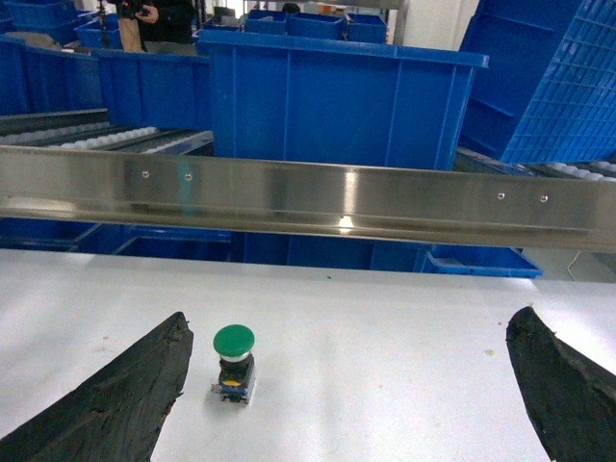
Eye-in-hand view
Question: Figure out whether point <346, 305> or the green button @ <234, 359> is nearer the camera.
Answer: the green button @ <234, 359>

Question: Which is the closer of the two, point <473, 436> or point <433, 201>?
Answer: point <473, 436>

Question: What's the range from the camera to point <121, 307>?
Answer: 49.5 cm

Question: For the log: distance between the green button @ <234, 359> and point <346, 305>?
Answer: 21.2 cm

Question: does the camera sit more than 80 cm from point <408, 236>
Answer: nope

